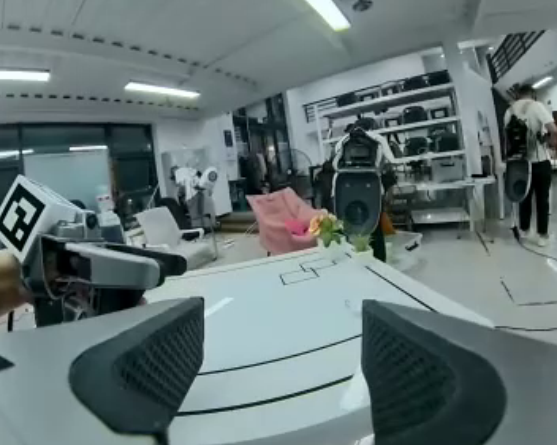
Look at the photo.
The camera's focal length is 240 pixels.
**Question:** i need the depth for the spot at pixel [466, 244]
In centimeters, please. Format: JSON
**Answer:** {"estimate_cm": 236}

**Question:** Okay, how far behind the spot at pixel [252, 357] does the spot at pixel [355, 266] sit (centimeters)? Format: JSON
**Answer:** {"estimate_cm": 27}

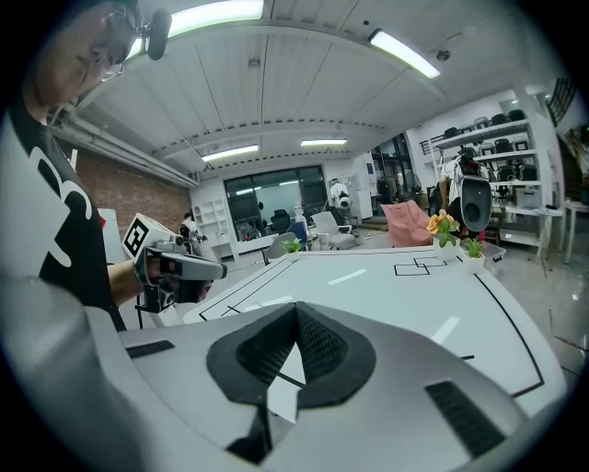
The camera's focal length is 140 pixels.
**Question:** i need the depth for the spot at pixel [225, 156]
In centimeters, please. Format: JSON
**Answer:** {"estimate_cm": 340}

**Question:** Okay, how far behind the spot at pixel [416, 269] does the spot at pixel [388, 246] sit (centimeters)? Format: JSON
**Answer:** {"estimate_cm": 222}

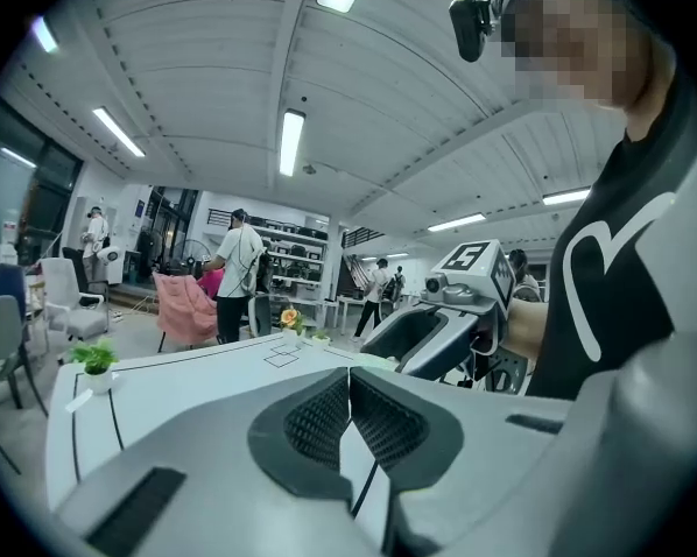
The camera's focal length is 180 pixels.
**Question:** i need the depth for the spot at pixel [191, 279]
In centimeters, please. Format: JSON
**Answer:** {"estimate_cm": 189}

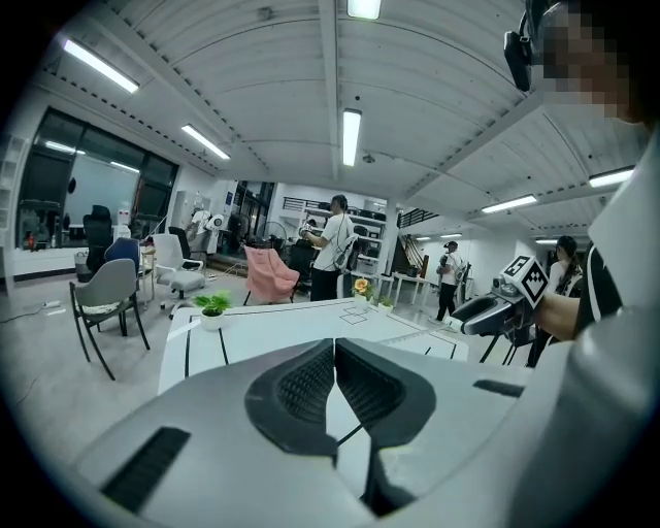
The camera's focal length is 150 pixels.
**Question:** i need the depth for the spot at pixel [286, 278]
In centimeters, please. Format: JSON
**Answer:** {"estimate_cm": 240}

